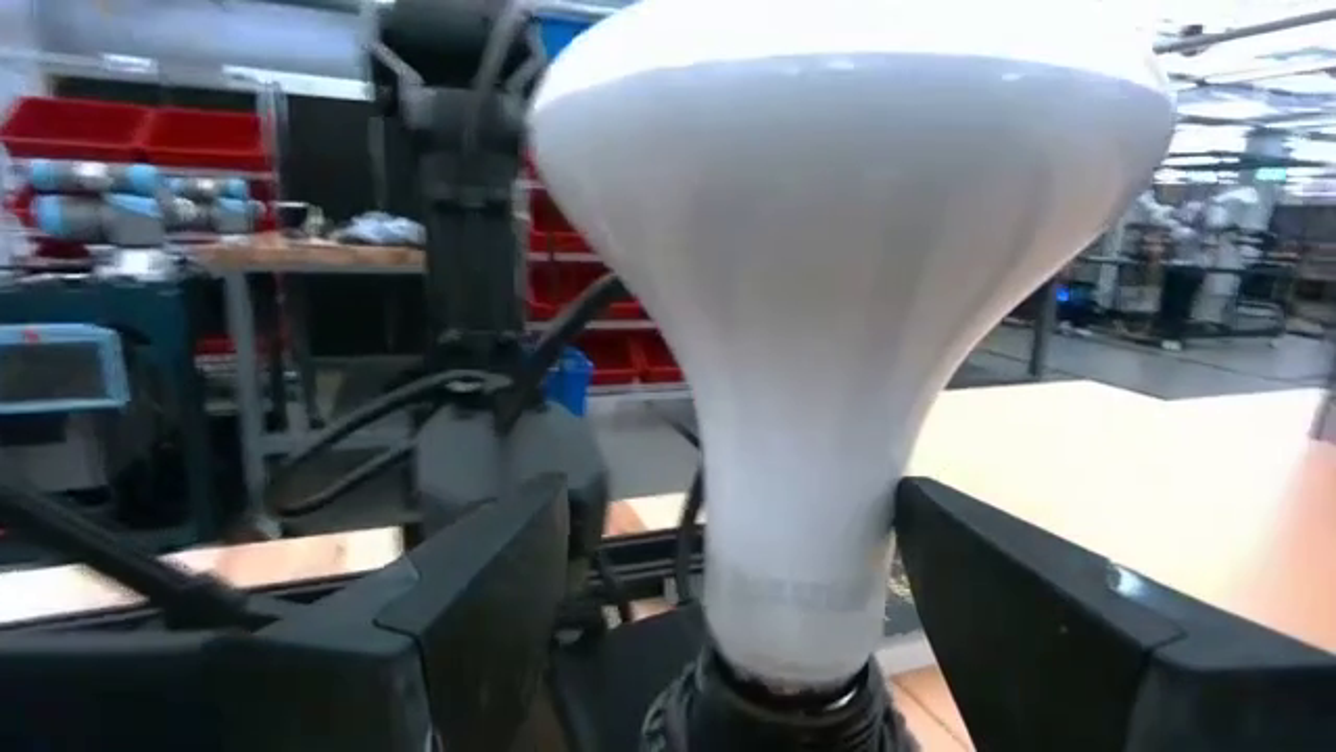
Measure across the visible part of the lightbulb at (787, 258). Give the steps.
True size ≈ 7.2 cm
Endpoints: (533, 109), (961, 360)
Size in pixels = √((961 - 533)² + (360 - 109)²) = 496 px
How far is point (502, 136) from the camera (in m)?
0.297
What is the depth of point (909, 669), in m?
0.459
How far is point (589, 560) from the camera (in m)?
0.228
